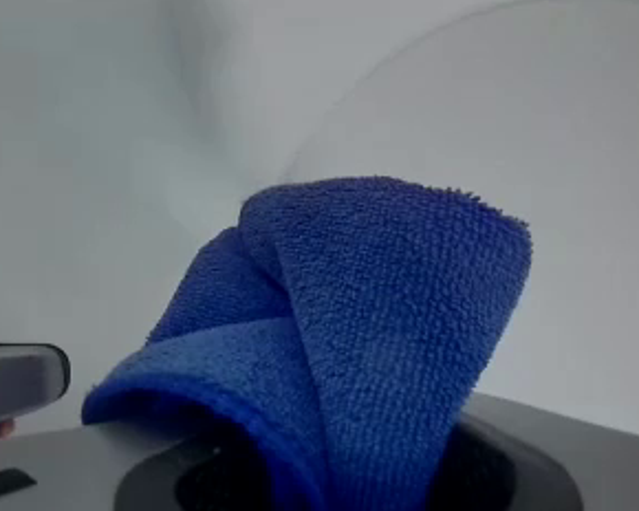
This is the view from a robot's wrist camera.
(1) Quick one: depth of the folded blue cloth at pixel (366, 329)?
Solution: approx. 7.7 cm
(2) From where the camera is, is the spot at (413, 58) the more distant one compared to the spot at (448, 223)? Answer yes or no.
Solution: yes
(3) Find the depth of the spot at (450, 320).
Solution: approx. 6.9 cm
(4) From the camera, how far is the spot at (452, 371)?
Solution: approx. 6.9 cm
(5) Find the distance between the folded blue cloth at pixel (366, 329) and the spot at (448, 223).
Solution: approx. 3.1 cm
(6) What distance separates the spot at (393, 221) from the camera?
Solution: approx. 8.0 cm
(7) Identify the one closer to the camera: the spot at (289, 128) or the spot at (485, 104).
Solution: the spot at (485, 104)
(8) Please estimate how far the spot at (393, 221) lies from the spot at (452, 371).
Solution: approx. 3.8 cm
